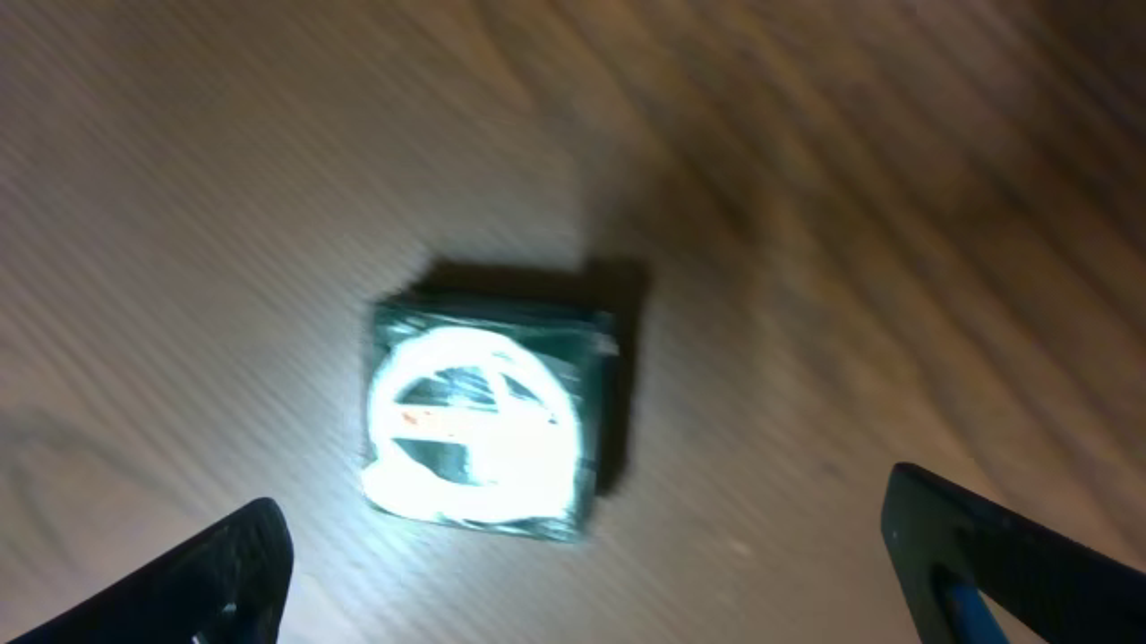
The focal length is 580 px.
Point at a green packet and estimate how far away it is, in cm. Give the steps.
Position in the image: (487, 365)
Opposite edges: (366, 397), (600, 428)
Size in pixels = √((600 - 366)² + (428 - 397)²) = 236 px
Physical size ≈ 6.3 cm
Depth = focal length · physical size / size in pixels = 580 · 6.3 / 236 = 15.5 cm
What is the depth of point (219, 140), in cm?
17.7
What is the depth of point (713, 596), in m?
0.179
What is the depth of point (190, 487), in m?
0.209
